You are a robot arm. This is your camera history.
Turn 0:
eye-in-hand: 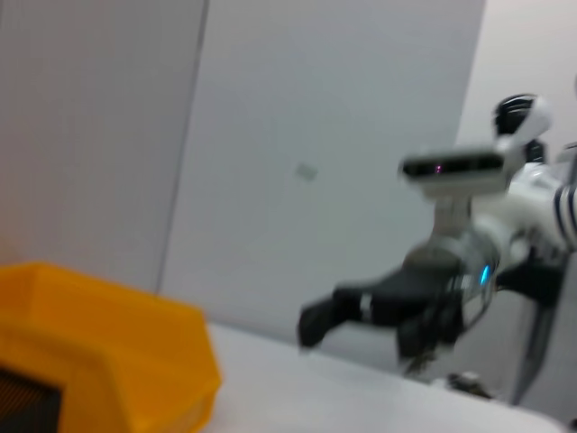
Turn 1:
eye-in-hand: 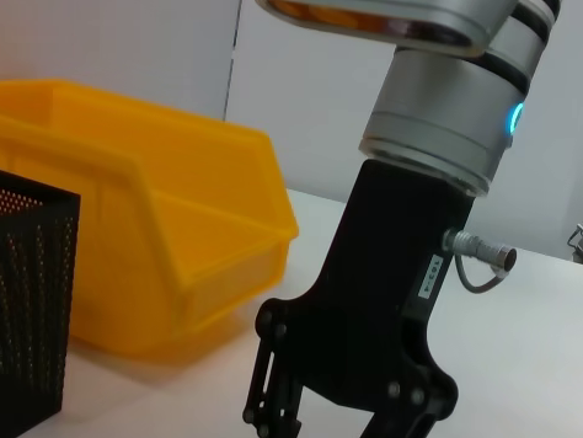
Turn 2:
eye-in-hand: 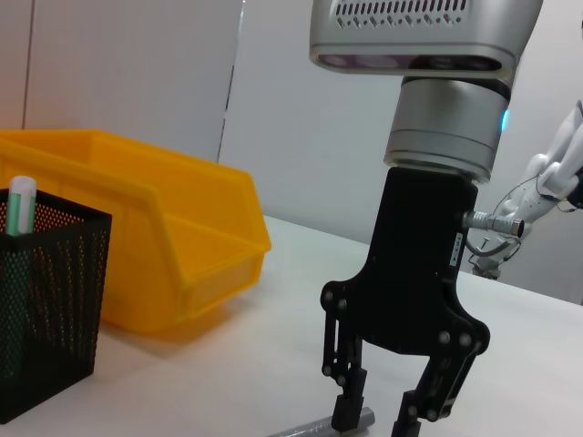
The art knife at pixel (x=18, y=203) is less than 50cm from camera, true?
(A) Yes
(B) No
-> A
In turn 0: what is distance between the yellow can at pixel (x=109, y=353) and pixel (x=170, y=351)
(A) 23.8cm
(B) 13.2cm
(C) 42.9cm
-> B
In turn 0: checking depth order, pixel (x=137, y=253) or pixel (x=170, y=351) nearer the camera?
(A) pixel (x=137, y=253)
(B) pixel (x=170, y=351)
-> B
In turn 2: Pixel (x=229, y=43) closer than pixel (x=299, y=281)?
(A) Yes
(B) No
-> B
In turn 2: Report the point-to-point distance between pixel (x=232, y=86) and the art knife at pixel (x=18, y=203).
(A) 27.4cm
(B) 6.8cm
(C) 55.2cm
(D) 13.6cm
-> C
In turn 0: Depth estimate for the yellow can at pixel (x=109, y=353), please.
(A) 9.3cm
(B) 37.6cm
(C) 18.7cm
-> B
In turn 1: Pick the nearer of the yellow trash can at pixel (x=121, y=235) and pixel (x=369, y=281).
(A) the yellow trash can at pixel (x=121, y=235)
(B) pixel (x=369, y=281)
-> B
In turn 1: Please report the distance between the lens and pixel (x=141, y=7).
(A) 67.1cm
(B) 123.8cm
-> A
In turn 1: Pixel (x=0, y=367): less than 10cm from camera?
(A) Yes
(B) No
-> B
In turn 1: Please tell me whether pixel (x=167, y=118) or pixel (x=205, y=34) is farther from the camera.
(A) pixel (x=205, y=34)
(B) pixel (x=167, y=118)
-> A
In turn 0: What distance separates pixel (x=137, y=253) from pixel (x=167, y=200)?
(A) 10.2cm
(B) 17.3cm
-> A
